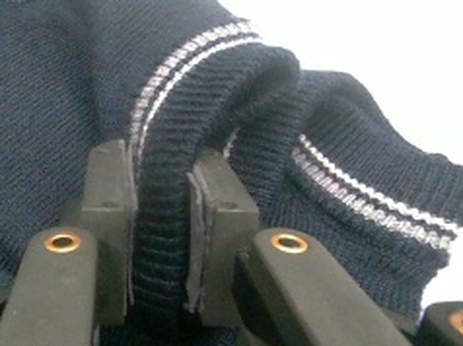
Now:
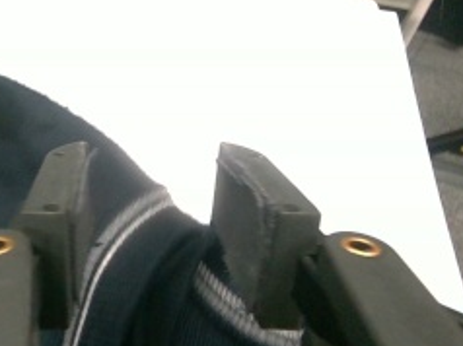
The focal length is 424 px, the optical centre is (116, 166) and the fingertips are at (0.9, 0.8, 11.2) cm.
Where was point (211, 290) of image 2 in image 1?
[313, 163]
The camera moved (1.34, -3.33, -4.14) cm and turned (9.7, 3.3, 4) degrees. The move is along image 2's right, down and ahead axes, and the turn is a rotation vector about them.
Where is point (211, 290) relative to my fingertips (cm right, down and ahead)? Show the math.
Match in image 1: (313, 163)
Lens distortion: small
Without the rotation = (313, 163) rotated by (-9.7, -3.3, -4) degrees = (288, 222)
Parallax in x = 288 - 211 = 77 px
Pixels from centre = 288 - 116 = 172 px
Depth = (focal length * move right - pixels from centre * move ahead) / parallax = (424 * 1.34 - 172 * (-4.14)) / 77 = (568.16 - (-712.08)) / 77 = 1280.24 / 77 = 16.6 cm
Right of the camera = (x - centre x) * depth / focal length = (211 - 116) * 16.6 / 424 = 3.7 cm
Down from the camera = (y - centre y) * depth / focal length = (290 - 166) * 16.6 / 424 = 4.9 cm
Offset = (right, down, depth) - fingertips = (3.7, 4.9, 16.6) - (0.9, 0.8, 11.2) = (2.8, 4.1, 5.4) cm
Is that point where the fingertips would close? no
